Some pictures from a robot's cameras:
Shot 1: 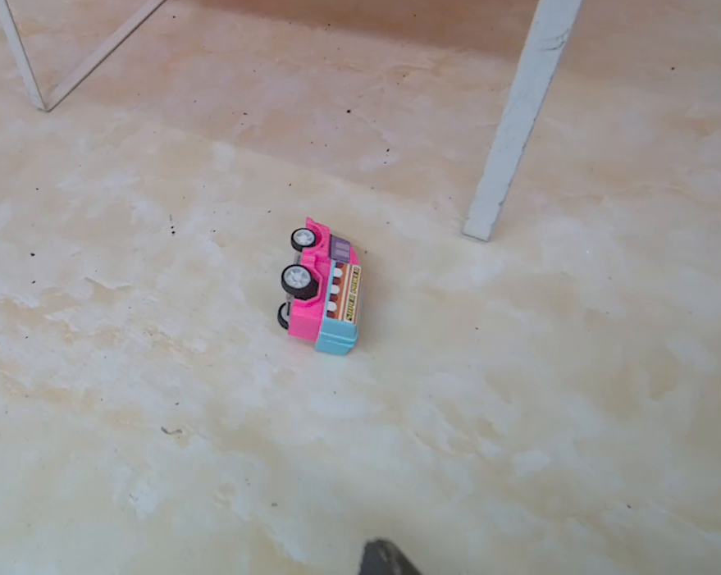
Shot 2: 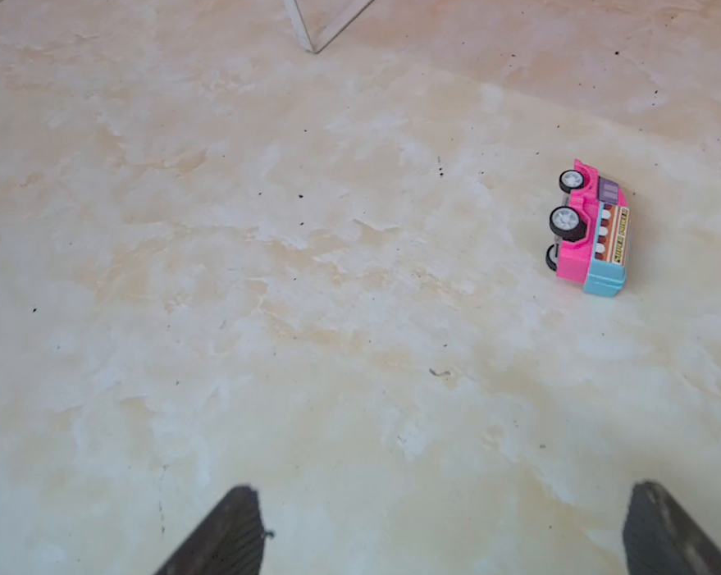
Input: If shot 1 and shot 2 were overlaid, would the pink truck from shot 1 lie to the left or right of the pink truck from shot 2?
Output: left
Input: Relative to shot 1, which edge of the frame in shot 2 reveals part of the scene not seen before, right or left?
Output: left
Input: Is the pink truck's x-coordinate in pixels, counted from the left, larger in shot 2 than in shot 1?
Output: yes
